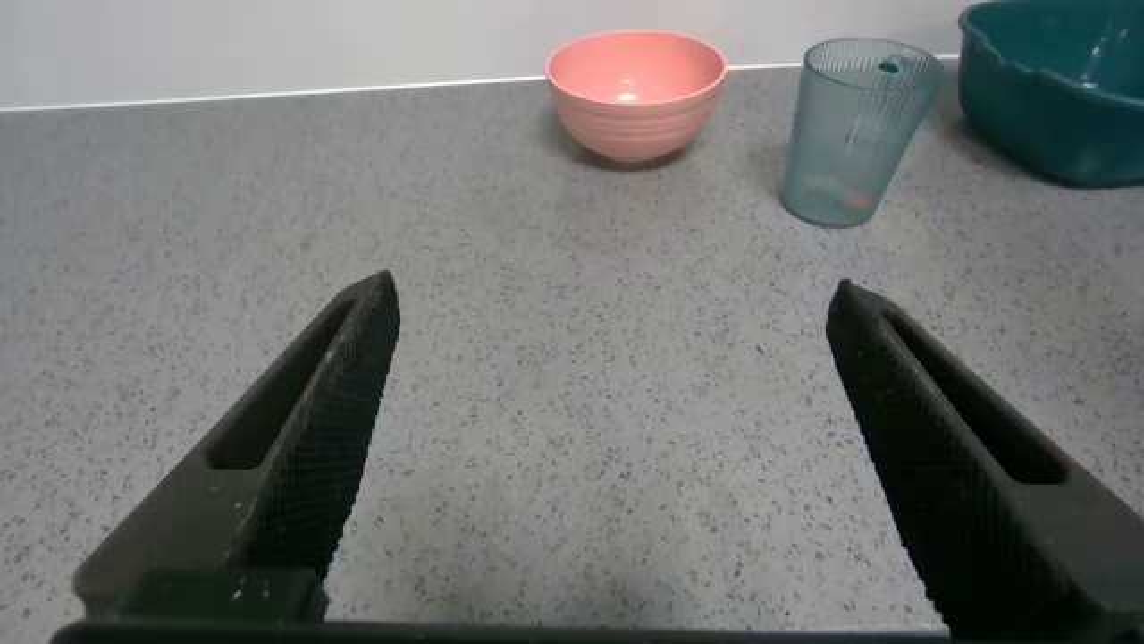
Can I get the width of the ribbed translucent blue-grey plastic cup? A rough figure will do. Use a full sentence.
Edge to edge, the ribbed translucent blue-grey plastic cup spans 7 centimeters.
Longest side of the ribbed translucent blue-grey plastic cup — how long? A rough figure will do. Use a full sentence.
Judging from the image, the ribbed translucent blue-grey plastic cup is about 13 centimeters long.
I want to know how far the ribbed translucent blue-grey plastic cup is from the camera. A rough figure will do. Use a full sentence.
The ribbed translucent blue-grey plastic cup has a depth from the camera of 39 centimeters.
